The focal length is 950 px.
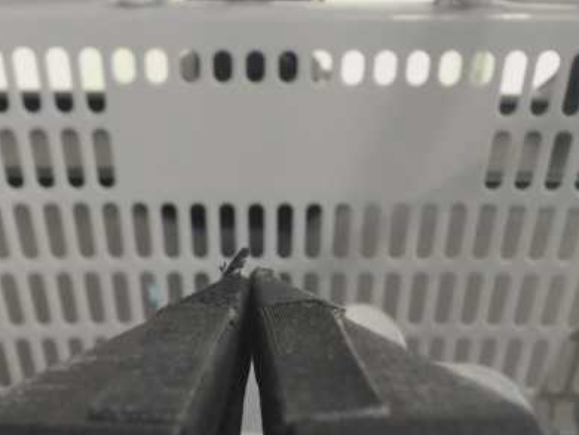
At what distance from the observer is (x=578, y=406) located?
0.56 metres

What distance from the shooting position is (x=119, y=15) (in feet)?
1.32

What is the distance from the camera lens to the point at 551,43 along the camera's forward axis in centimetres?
42.1

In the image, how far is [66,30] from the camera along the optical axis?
1.335 feet

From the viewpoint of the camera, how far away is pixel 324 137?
0.45 m
